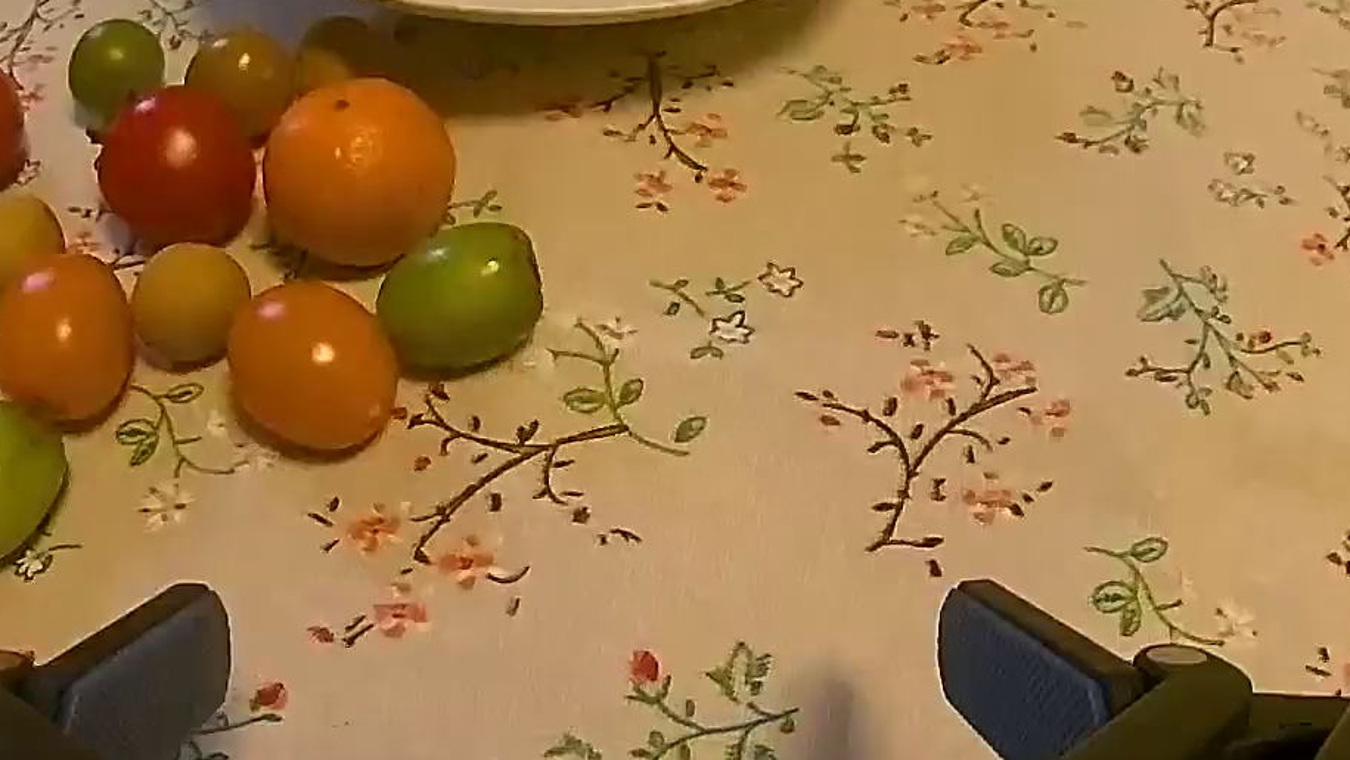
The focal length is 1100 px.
<question>To swap the places of the green fruit at 464,295 and the orange tomato at 62,328, which way in the image must the green fruit at 464,295 move, left or right? Format: JSON</question>
<answer>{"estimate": "left"}</answer>
<question>If a person looks straight into the lens, is the green fruit at 464,295 on their left side relative to the orange tomato at 62,328? Format: JSON</question>
<answer>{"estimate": "yes"}</answer>
